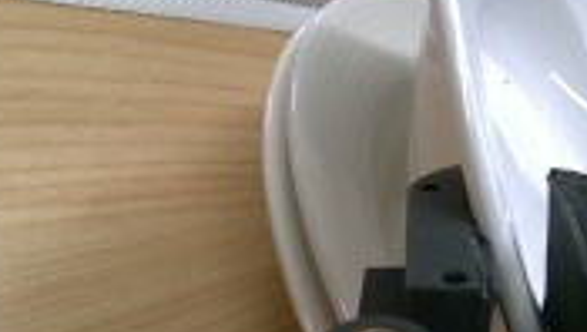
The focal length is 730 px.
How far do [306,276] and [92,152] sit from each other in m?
0.058

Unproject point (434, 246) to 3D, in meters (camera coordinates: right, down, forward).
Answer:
(0.016, 0.009, 0.084)

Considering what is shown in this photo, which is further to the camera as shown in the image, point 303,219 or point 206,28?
point 206,28

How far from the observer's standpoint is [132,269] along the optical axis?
0.558 feet

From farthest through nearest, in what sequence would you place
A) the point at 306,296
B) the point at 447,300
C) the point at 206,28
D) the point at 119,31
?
1. the point at 206,28
2. the point at 119,31
3. the point at 306,296
4. the point at 447,300

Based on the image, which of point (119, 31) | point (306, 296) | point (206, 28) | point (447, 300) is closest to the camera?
point (447, 300)

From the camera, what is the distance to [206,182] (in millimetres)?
199

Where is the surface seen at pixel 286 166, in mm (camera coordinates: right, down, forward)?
(-1, 0, 180)

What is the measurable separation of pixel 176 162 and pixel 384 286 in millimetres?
119

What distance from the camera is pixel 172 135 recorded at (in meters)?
0.203

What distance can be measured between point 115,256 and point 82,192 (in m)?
0.017

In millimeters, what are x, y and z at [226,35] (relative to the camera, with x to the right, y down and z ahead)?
(-20, -42, 244)

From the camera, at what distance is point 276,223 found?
17.3cm

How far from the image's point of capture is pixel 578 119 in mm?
228

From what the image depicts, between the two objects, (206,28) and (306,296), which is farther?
(206,28)

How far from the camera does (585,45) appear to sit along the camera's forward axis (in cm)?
22.8

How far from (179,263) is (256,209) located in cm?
3.3

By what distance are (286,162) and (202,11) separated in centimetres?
8.3

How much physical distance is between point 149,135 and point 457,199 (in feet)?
0.384

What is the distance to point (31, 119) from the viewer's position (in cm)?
17.8

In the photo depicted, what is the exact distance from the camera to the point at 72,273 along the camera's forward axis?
161 millimetres

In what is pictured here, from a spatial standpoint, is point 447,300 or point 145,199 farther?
point 145,199

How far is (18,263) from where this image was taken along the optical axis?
156mm
